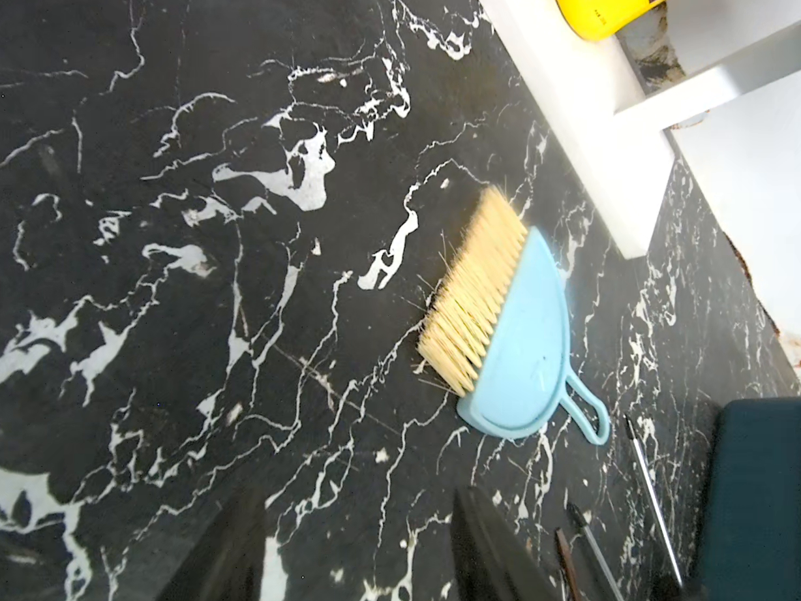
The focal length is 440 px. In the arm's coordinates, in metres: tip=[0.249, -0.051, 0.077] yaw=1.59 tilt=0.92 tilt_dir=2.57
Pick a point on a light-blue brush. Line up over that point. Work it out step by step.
Light-blue brush: at (496, 331)
Where the gripper would land: (242, 464)
Gap right in the image ≈ 0.129 m
Gap up in the image ≈ 0.050 m
Image right, in the arm's axes = (cos(yaw), sin(yaw)) = (cos(1.59), sin(1.59)) = (-0.019, 1.000)
Image up, in the arm's axes = (-sin(yaw), cos(yaw)) = (-1.000, -0.019)
Move = gap right × image right + gap up × image up = 0.129 × (-0.019, 1.000) + 0.050 × (-1.000, -0.019) = (-0.052, 0.128) m
Goal = tip + move = (0.249, -0.051) + (-0.052, 0.128) = (0.197, 0.077) m
Distance to move = √((-0.052)² + 0.128²) = 0.138 m
Already lined up (within 0.02 m)? 0.138 ≥ 0.02, so no
